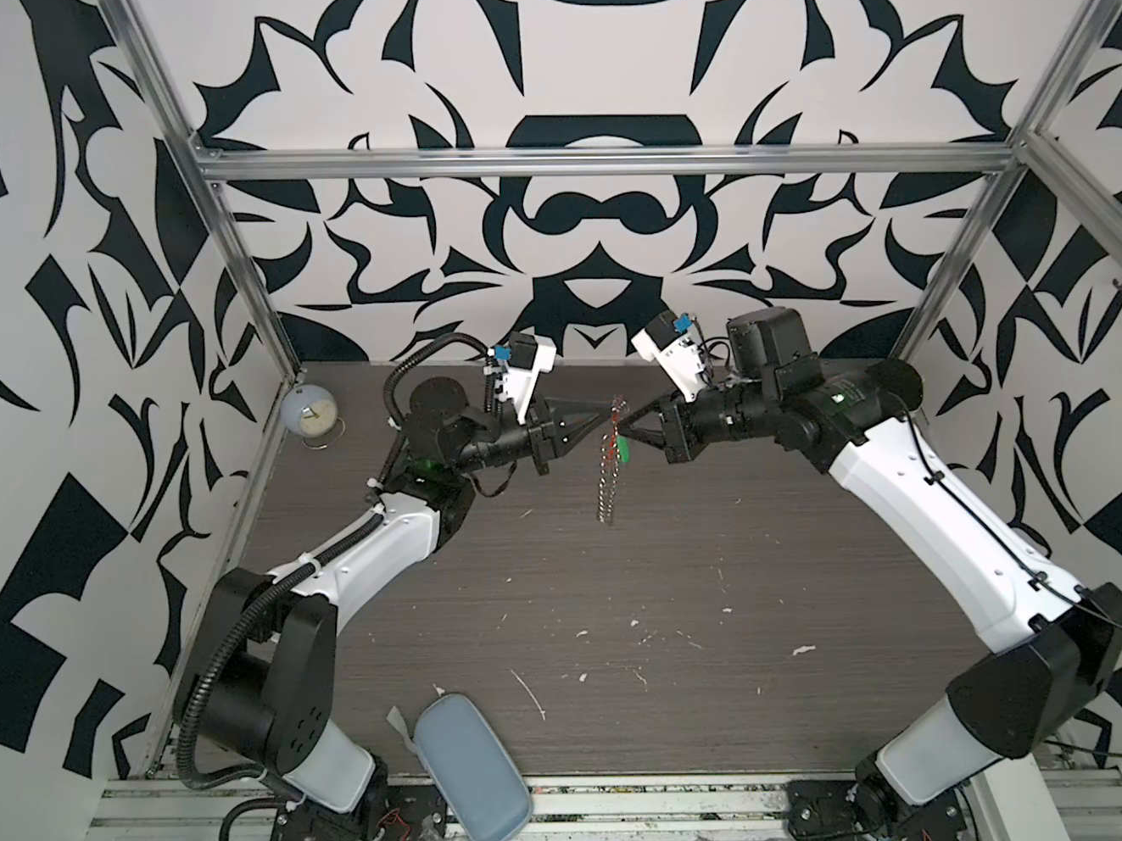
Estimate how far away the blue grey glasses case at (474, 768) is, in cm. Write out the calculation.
Edges: (444, 784), (505, 751)
Actual span ≈ 7.8 cm
Span in pixels = √((505 - 444)² + (784 - 751)²) = 69 px
Focal length ≈ 640 px
Distance from the camera = focal length × actual span / span in pixels = 640 × 7.8 / 69 = 72.3 cm
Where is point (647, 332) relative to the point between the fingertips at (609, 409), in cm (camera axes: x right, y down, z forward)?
3.5, -7.8, -7.6
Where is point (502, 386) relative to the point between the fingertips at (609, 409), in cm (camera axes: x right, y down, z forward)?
-11.8, -2.4, -5.0
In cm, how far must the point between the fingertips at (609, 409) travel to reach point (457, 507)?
20.6
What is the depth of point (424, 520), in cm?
61.7
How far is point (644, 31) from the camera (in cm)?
83.6
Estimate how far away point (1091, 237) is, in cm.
80.1
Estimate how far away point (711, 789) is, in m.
0.785
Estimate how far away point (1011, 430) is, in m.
0.972
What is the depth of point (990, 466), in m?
1.022
